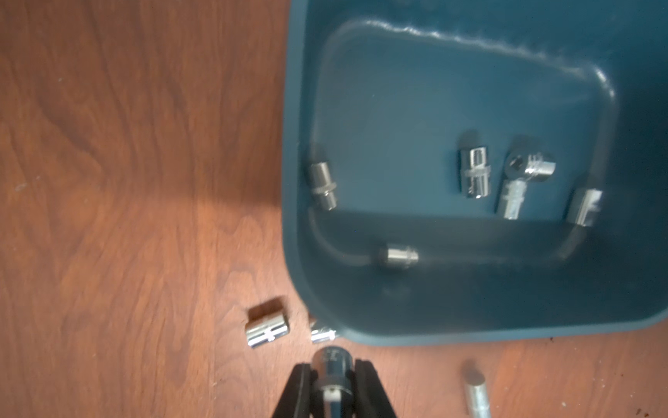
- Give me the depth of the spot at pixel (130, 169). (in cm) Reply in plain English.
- The range from the camera to the spot at pixel (130, 169) is 14.7 centimetres.
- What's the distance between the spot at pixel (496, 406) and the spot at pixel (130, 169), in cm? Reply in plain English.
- The direct distance between the spot at pixel (496, 406) and the spot at pixel (130, 169) works out to 33.2 centimetres.
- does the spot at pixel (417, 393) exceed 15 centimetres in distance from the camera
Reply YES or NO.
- YES
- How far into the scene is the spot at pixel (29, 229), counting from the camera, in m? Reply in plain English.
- The z-distance from the camera to the spot at pixel (29, 229) is 0.143 metres.
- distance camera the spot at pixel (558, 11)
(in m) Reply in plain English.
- In this image, the depth of the spot at pixel (558, 11) is roughly 0.139 metres.
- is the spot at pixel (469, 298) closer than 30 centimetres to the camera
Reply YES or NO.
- YES
